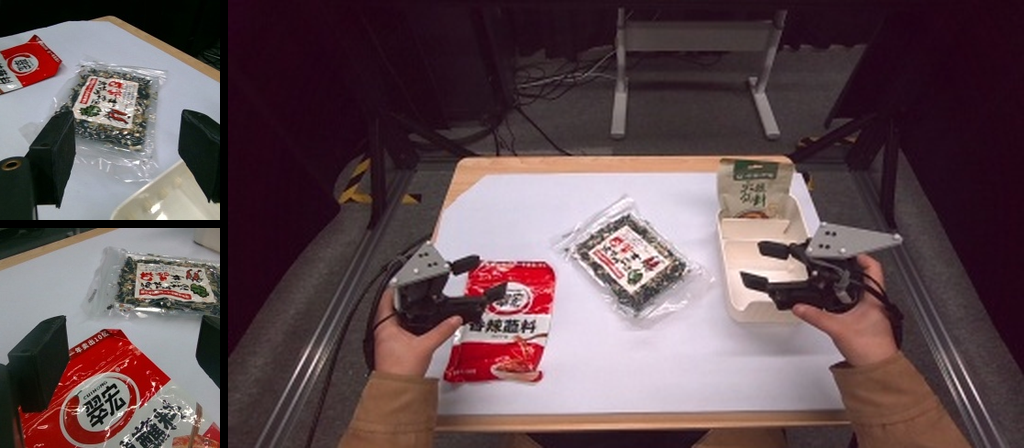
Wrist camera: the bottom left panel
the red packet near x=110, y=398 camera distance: 8.2 inches
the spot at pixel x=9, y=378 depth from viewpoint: 2.7 inches
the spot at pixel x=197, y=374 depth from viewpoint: 8.9 inches
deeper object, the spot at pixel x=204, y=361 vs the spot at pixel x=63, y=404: the spot at pixel x=63, y=404
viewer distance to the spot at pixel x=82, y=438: 7.1 inches
